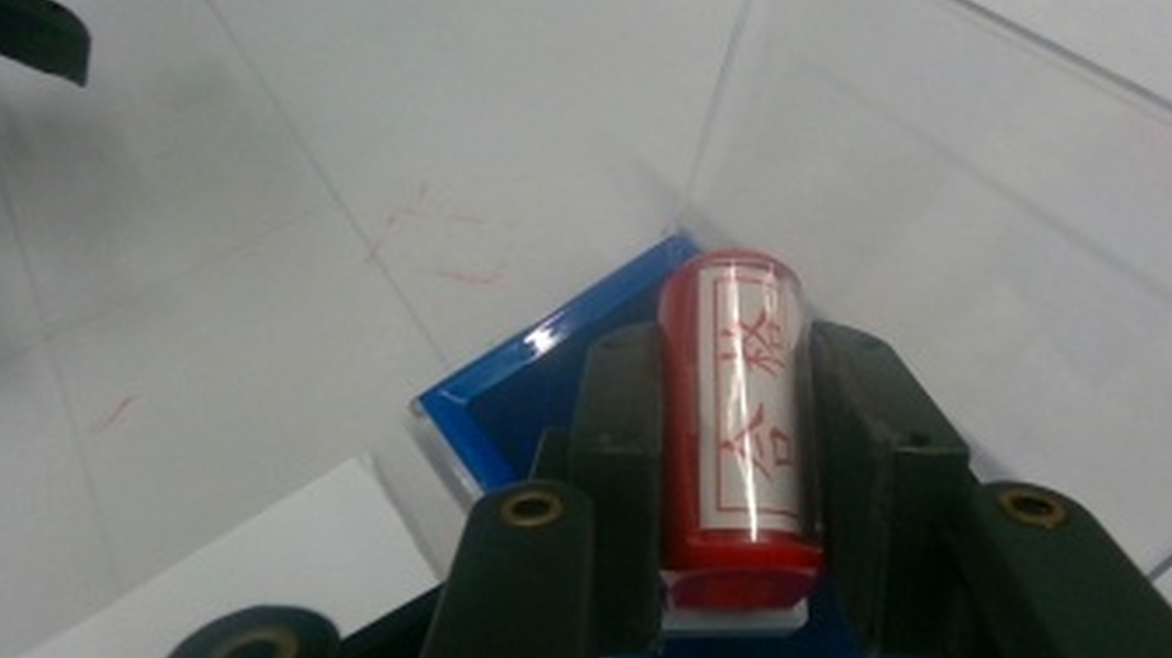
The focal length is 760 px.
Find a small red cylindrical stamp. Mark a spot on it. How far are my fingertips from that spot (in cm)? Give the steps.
Where the fingertips would meet: at (727, 390), depth ≈ 11.2 cm
Small red cylindrical stamp: at (743, 554), depth ≈ 8.4 cm
Ahead = object depth − fingertip depth = 8.4 − 11.2 = -2.8 cm
Right of the fingertips ≈ 0.0 cm
Down from the fingertips ≈ 1.6 cm
Straight-line distance = √(ahead² + right² + down²) = √((-2.8)² + 0.0² + 1.6²) = 3.2 cm
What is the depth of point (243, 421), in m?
0.204
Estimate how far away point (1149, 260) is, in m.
0.149
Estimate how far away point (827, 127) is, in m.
0.185
